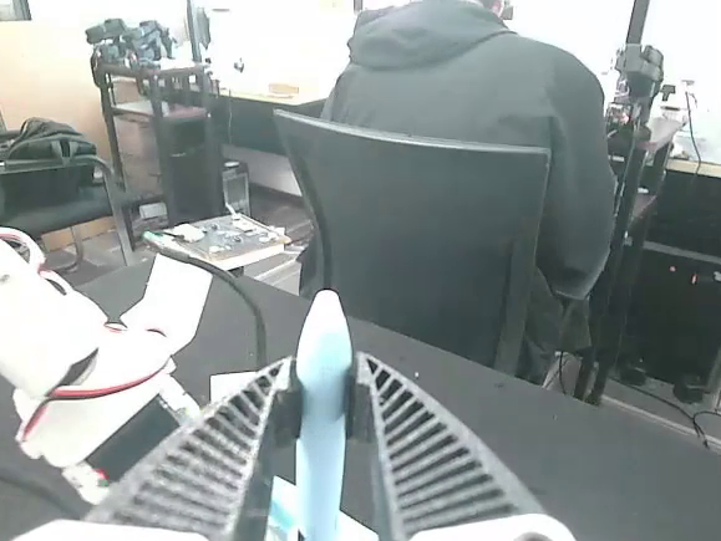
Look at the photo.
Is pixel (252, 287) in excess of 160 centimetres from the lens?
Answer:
no
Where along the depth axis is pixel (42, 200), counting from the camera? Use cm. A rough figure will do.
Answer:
186
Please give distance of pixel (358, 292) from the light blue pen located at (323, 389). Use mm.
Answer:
838
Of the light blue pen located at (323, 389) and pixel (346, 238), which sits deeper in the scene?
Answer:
pixel (346, 238)
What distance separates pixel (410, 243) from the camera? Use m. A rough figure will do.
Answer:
0.87
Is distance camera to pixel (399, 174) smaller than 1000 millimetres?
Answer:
yes
